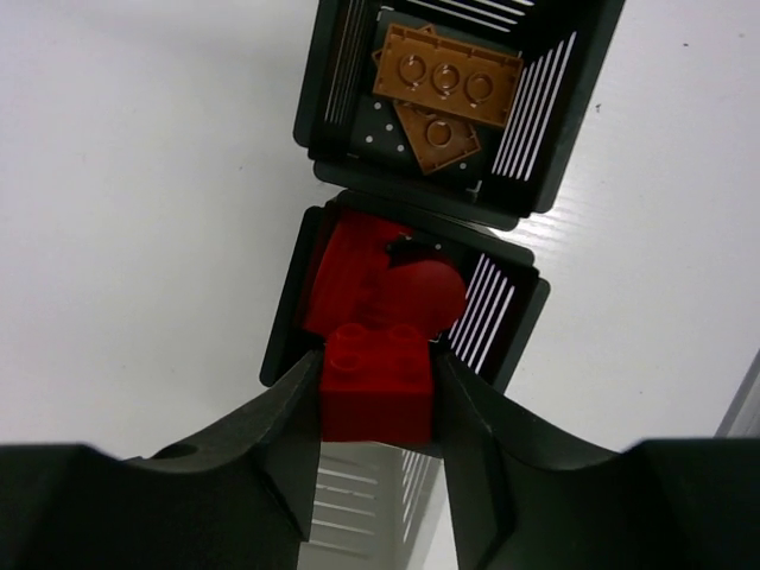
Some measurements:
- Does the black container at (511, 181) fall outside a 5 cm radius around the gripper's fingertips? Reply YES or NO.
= YES
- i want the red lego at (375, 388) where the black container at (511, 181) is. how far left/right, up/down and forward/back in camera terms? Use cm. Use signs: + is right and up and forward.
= (5.2, 7.1, 5.5)
